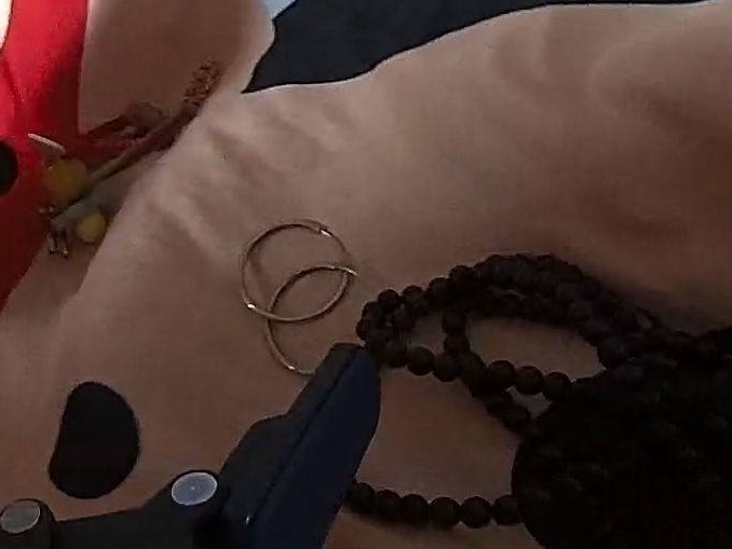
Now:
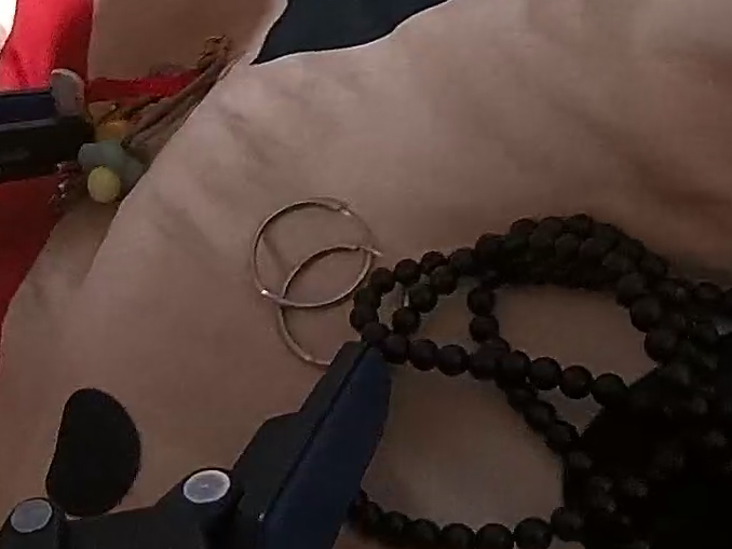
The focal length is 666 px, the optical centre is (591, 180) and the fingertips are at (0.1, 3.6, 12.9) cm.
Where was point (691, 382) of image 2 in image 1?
[644, 379]
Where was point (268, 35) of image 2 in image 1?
[257, 65]
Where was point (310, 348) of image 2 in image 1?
[294, 359]
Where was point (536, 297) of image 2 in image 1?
[502, 323]
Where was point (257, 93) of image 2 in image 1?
[247, 120]
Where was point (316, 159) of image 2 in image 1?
[301, 184]
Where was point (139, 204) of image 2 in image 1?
[134, 214]
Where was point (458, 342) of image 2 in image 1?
[427, 346]
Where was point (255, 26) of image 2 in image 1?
[244, 56]
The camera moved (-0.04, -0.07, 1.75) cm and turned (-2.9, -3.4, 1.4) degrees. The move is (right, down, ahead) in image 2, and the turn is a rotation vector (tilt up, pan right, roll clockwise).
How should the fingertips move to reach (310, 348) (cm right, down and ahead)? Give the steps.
Same point in image 1: (294, 359)
Lens distortion: too large to triangulate
Estimated depth ≈ 13.3 cm
Right of the camera ≈ -6.1 cm
Down from the camera ≈ 3.7 cm
From the fingertips = (right, down, depth) - fingertips = (-6.1, 3.7, 13.3) - (0.1, 3.6, 12.9) = (-6.2, 0.1, 0.4) cm
Between the fingers? no
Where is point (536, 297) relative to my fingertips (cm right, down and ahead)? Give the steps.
Same point in image 1: (502, 323)
Lens distortion: too large to triangulate
Estimated depth ≈ 13.0 cm
Right of the camera = (x - centre x) × depth / focal length = (536 - 591) × 13.0 / 666 = -1.1 cm
Down from the camera = (y - centre y) × depth / focal length = (297 - 180) × 13.0 / 666 = 2.3 cm
From the fingertips = (right, down, depth) - fingertips = (-1.1, 2.3, 13.0) - (0.1, 3.6, 12.9) = (-1.2, -1.3, 0.1) cm
Between the fingers? maybe
